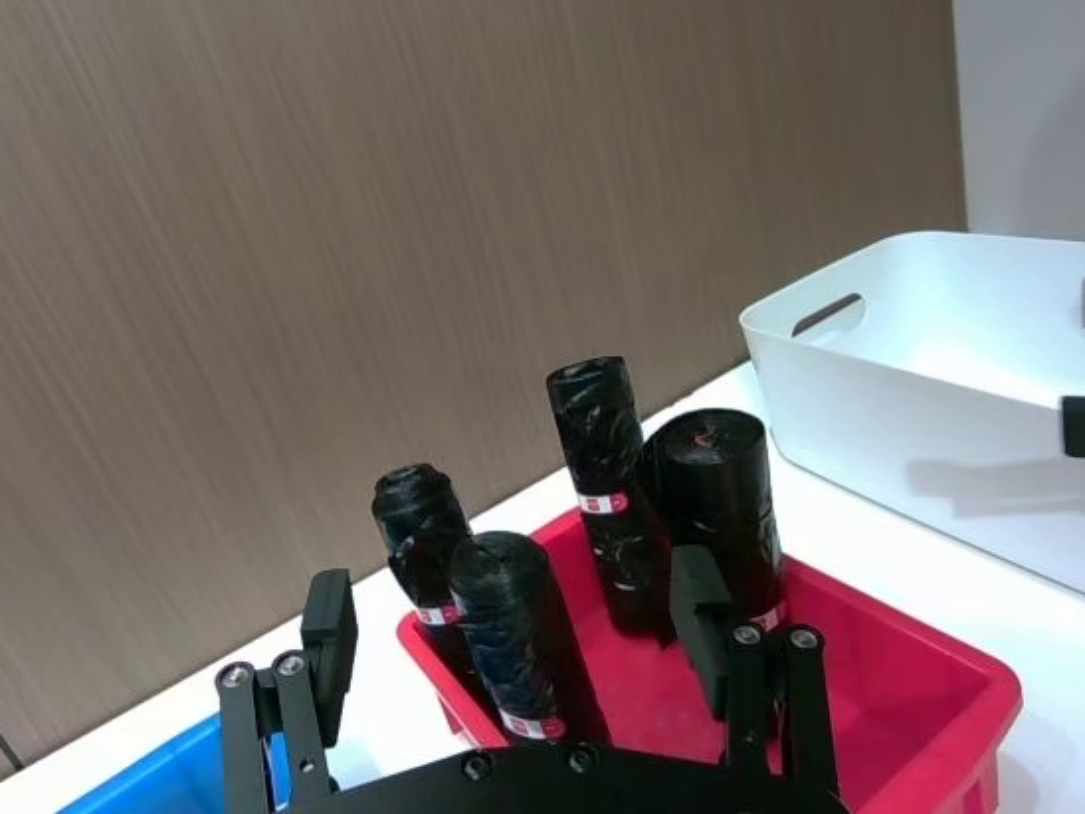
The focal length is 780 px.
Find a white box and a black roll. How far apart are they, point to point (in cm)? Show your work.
White box: at (919, 393), depth ≈ 43.2 cm
Black roll: at (523, 644), depth ≈ 29.6 cm
Gap in the image plane ≈ 24.3 cm
Depth gap = 43.2 − 29.6 = 13.6 cm
Total distance = √(gap in the image plane² + depth gap²) = √(24.3² + 13.6²) = 27.8 cm
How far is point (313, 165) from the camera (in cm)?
53.3
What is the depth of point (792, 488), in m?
0.552
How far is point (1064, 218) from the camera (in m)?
0.767
